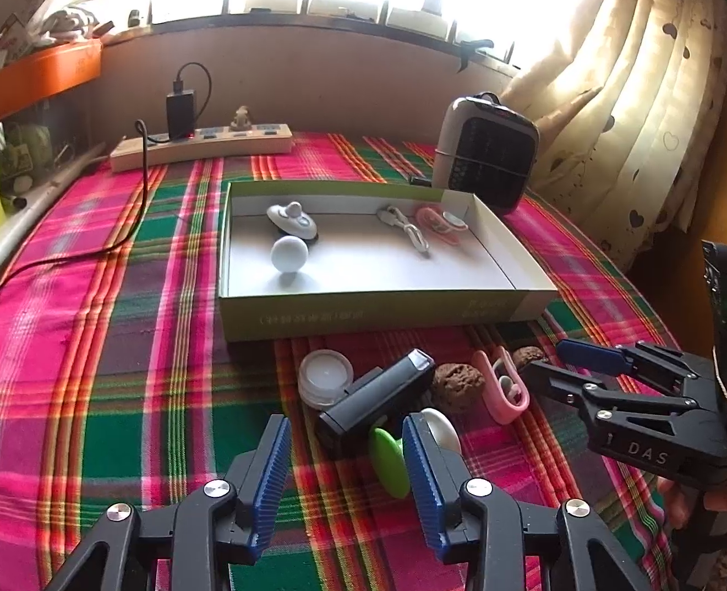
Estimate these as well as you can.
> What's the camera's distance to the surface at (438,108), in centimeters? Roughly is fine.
Approx. 59 centimeters.
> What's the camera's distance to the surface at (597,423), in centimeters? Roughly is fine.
Approx. 12 centimeters.
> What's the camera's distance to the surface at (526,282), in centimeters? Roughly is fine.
Approx. 27 centimeters.
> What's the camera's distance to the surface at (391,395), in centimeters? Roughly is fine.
Approx. 15 centimeters.
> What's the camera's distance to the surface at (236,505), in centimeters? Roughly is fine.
Approx. 6 centimeters.
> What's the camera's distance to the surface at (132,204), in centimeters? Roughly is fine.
Approx. 28 centimeters.
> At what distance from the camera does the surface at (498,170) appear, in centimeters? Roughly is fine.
Approx. 35 centimeters.
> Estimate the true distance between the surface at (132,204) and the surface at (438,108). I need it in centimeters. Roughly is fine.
Approx. 56 centimeters.
